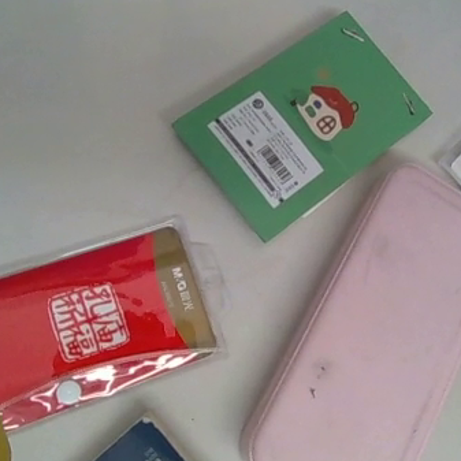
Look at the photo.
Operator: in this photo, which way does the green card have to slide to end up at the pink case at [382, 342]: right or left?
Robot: right
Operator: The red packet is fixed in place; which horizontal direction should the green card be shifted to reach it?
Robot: left
